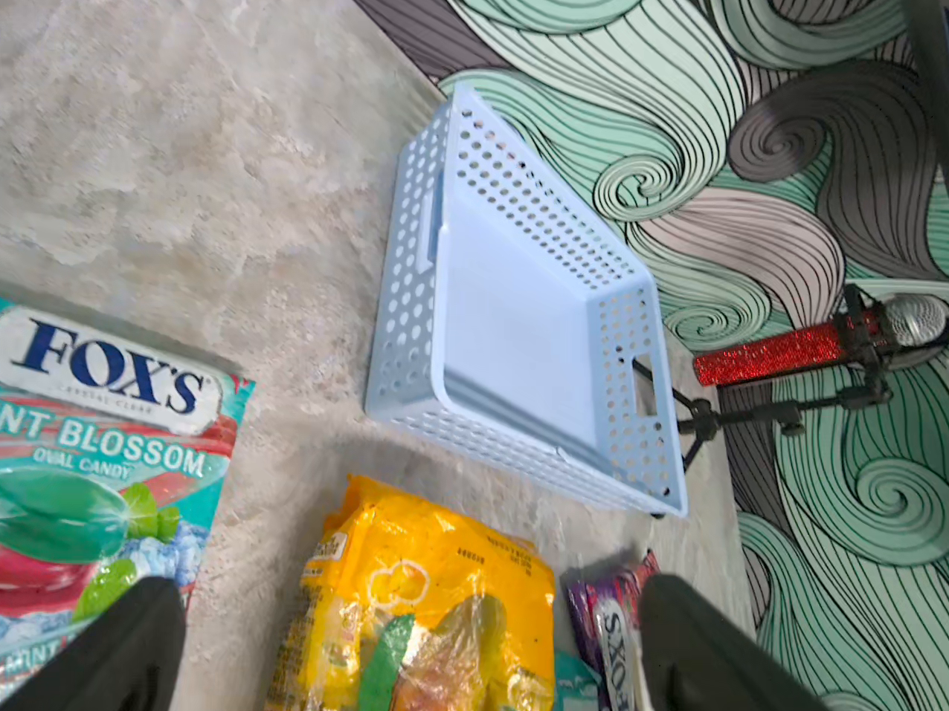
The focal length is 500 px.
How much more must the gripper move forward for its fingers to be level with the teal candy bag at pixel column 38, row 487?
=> 8.6 cm
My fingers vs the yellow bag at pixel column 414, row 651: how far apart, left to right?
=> right: 0.3 cm
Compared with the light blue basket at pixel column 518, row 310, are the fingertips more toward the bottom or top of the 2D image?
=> bottom
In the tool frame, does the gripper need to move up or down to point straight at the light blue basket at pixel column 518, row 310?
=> down
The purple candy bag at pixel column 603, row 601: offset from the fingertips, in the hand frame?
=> right: 17.2 cm, then down: 32.0 cm, then forward: 22.4 cm
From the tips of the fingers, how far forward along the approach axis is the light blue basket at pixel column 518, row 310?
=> 39.3 cm
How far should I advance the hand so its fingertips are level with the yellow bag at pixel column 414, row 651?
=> 9.5 cm
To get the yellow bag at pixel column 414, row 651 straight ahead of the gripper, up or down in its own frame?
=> down
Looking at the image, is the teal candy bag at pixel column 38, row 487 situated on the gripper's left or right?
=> left
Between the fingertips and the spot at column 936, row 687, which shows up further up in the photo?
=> the fingertips
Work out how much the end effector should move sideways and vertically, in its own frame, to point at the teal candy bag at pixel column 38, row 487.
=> left: 14.7 cm, then down: 5.8 cm
